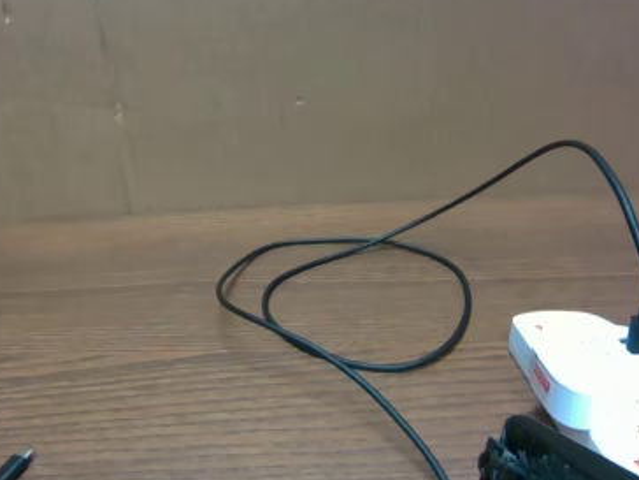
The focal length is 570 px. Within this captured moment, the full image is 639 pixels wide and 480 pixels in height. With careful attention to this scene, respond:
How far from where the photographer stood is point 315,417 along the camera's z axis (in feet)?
1.15

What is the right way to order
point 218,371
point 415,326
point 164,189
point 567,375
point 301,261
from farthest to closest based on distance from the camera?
point 164,189, point 301,261, point 415,326, point 218,371, point 567,375

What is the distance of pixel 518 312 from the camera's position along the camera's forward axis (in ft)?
1.48

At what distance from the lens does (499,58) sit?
1.920 ft

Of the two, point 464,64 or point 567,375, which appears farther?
point 464,64

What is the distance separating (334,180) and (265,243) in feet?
0.39

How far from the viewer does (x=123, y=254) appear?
1.781 ft

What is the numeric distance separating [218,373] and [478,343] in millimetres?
180

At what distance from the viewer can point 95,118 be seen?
22.86 inches

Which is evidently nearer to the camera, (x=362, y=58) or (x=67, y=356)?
(x=67, y=356)

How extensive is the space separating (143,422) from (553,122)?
1.623 ft

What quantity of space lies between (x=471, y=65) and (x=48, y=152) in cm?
45.1

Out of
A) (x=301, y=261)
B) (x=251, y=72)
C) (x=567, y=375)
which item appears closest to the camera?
(x=567, y=375)

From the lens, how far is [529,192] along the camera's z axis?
64.6cm

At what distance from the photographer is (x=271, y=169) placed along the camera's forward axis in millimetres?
618

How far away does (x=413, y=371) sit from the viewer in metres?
0.39

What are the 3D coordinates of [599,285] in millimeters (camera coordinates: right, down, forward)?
(213, 35, 482)

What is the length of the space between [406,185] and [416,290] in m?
0.19

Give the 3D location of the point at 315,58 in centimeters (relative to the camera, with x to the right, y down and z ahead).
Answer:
(-0.6, -18.0, 57.2)

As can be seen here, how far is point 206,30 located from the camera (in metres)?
0.55

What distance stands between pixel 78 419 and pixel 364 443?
177 millimetres

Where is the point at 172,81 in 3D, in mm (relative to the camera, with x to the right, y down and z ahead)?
(-151, -164, 571)

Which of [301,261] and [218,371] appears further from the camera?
[301,261]
